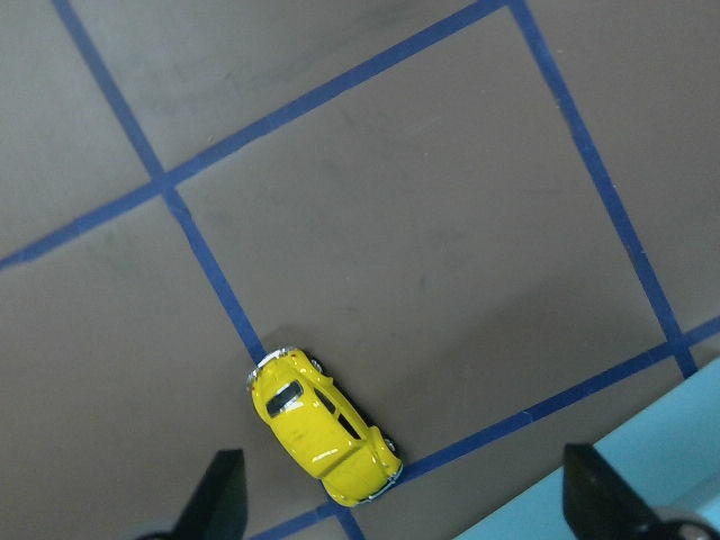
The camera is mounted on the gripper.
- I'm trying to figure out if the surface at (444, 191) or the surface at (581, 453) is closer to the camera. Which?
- The surface at (581, 453)
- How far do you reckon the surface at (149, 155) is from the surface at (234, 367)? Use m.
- Roughly 0.144 m
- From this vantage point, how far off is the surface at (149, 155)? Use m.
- Roughly 0.326 m
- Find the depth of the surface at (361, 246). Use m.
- Roughly 0.328 m
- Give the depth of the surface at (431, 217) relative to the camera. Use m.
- Roughly 0.324 m
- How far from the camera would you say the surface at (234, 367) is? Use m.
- Roughly 0.342 m
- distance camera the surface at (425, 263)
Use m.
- Roughly 0.327 m
